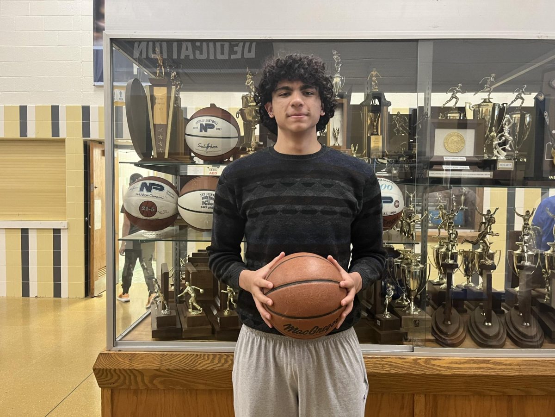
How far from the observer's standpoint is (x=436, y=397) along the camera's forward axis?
1.76 metres

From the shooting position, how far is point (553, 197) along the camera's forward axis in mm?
1955

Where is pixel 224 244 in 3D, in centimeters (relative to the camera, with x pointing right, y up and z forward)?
(-18, -13, 139)

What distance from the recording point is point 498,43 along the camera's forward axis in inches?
70.9

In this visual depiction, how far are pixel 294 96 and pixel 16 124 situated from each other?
4570mm

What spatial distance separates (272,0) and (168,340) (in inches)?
63.2

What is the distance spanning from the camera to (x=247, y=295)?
1354 mm

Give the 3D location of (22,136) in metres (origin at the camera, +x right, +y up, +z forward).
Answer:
(-2.96, 0.84, 4.64)

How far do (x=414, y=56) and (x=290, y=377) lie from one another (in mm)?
1468

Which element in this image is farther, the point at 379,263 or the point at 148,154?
the point at 148,154

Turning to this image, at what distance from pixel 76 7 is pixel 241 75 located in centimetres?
375

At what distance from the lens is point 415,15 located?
5.73ft

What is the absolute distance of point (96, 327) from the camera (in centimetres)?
378

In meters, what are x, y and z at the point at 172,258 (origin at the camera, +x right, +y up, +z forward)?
(-0.54, -0.25, 2.04)

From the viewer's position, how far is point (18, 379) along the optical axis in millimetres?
2725

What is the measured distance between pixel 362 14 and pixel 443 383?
165 centimetres

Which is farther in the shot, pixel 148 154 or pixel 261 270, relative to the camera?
pixel 148 154

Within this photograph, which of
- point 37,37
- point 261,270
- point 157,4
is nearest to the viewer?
point 261,270

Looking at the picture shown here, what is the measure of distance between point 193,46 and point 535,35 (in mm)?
1513

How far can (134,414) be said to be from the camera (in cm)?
178

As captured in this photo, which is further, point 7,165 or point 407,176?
point 7,165

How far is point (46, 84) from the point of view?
463 cm

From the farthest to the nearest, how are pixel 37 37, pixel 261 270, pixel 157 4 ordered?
pixel 37 37
pixel 157 4
pixel 261 270
